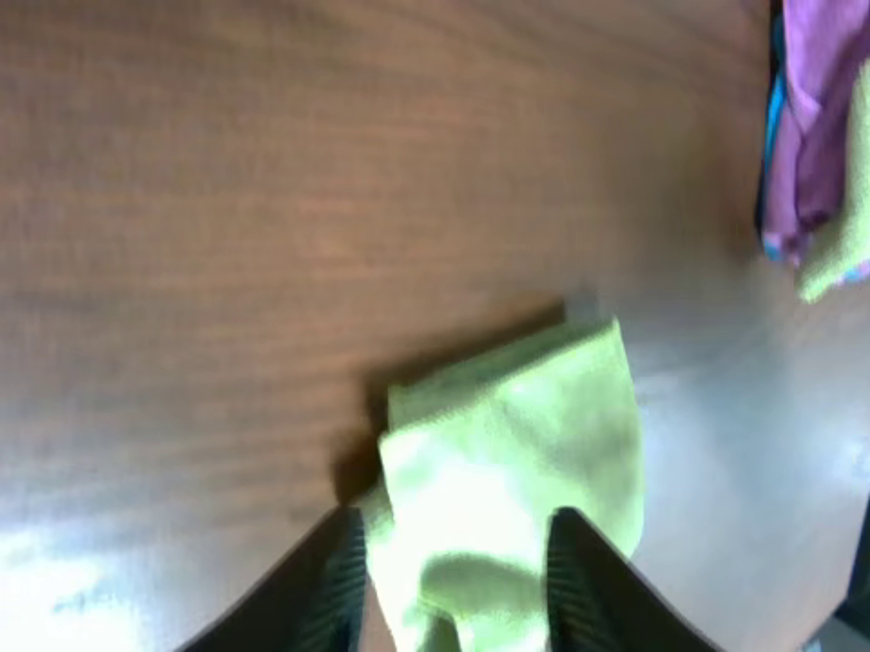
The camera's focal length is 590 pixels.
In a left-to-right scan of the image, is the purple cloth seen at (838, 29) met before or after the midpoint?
after
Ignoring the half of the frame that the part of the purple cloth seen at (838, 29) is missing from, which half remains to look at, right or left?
right
